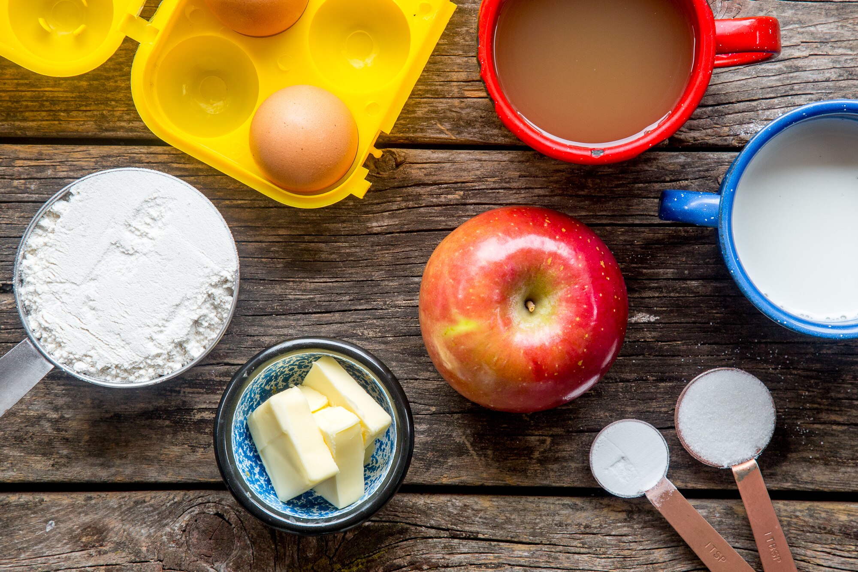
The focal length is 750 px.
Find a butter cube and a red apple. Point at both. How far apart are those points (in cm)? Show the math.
Butter cube: pixel (291, 444), depth ≈ 31.0 cm
Red apple: pixel (522, 308), depth ≈ 29.6 cm
Offset across the image ≈ 10.9 cm
Depth offset = 31.0 - 29.6 = 1.4 cm
Total distance = √(offset across the image² + depth offset²) = √(10.9² + 1.4²) = 11.0 cm
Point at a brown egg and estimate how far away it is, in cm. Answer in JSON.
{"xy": [303, 138], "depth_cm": 30.8}
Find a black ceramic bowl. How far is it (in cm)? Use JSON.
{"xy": [285, 377], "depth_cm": 33.2}
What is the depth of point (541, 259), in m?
0.292
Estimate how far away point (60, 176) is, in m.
0.342
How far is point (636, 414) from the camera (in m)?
0.344
